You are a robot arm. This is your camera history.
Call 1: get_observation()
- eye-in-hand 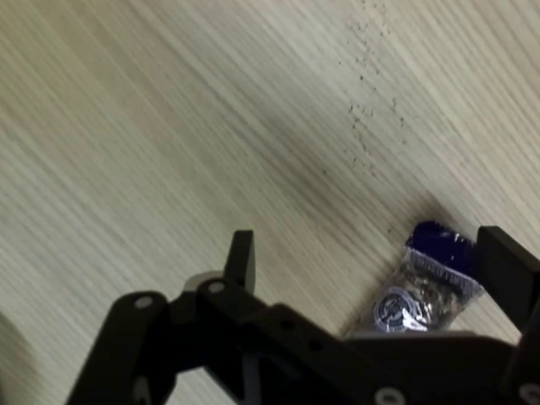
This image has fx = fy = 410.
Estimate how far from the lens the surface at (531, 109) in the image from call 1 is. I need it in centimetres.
18.0cm from the camera.
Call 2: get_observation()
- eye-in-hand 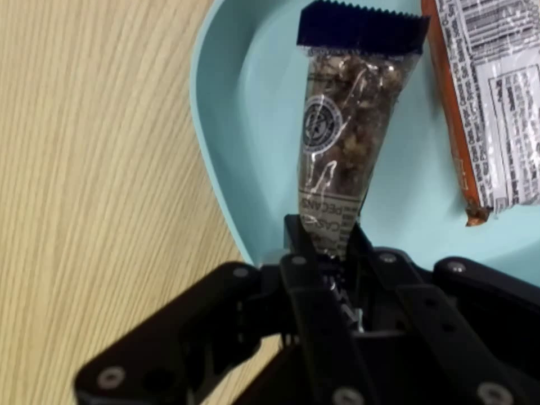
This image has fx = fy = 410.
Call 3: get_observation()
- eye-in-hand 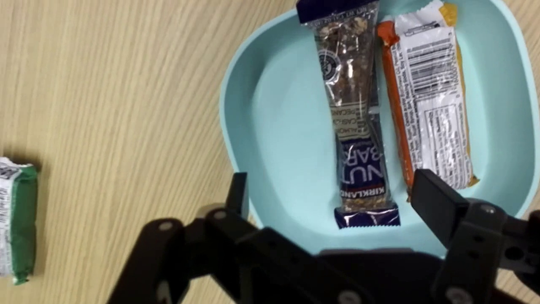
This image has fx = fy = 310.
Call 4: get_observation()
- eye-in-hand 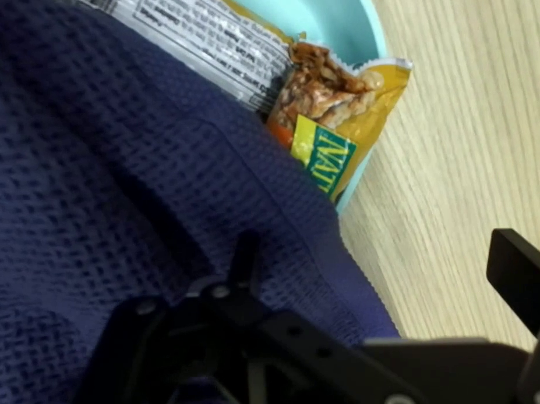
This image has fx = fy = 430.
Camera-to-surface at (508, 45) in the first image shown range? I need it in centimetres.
Around 17.6cm.
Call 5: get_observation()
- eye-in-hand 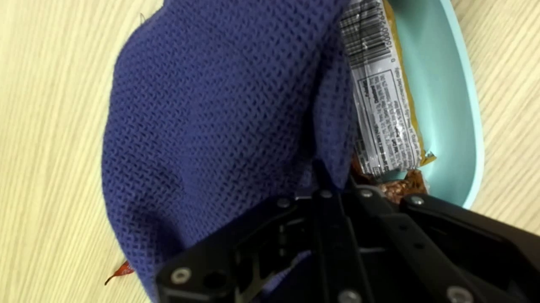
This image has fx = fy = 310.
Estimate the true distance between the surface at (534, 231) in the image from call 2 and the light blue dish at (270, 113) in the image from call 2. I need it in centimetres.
Around 14.3cm.
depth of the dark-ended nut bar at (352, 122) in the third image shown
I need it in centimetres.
19.1cm, roughly.
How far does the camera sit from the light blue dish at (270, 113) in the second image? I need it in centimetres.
Roughly 21.7cm.
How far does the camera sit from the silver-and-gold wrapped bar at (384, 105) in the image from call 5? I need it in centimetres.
The silver-and-gold wrapped bar at (384, 105) in the image from call 5 sits about 16.5cm away.
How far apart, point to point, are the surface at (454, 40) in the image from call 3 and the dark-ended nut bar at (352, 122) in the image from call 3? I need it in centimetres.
Close to 7.1cm.
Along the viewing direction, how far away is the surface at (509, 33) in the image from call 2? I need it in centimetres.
Looks like 16.2cm.
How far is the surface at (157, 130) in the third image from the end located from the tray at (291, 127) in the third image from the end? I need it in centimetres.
I'd say 10.8cm.
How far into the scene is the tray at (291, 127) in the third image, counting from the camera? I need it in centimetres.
23.0cm from the camera.
